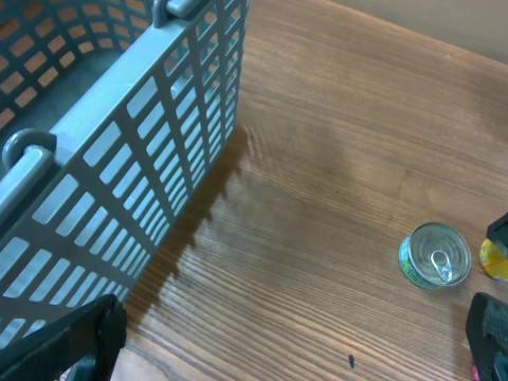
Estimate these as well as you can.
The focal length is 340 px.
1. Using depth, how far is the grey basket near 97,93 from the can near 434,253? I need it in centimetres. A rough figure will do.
37
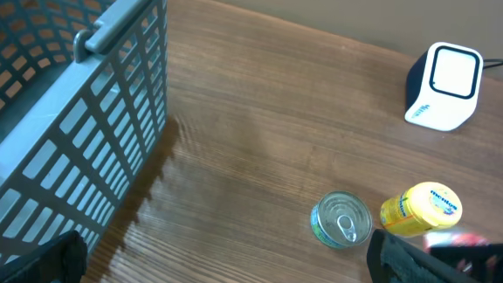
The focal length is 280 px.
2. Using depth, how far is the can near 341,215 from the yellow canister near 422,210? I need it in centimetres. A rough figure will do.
9
